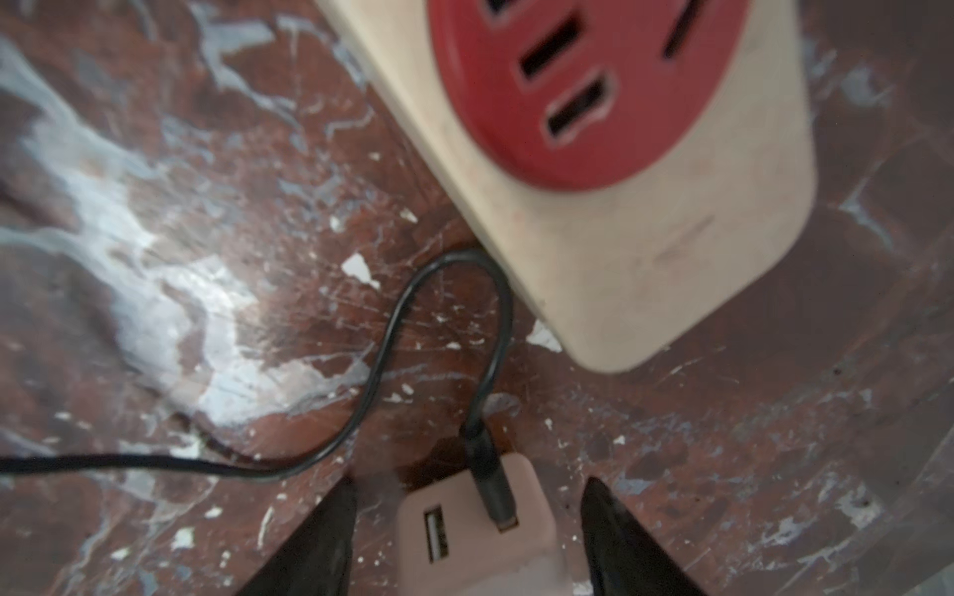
Is the plug seen at 458,557 at a distance of less than 3 centimetres from the tips of the gripper fingers? Write 1 for yes and 0 for no.
1
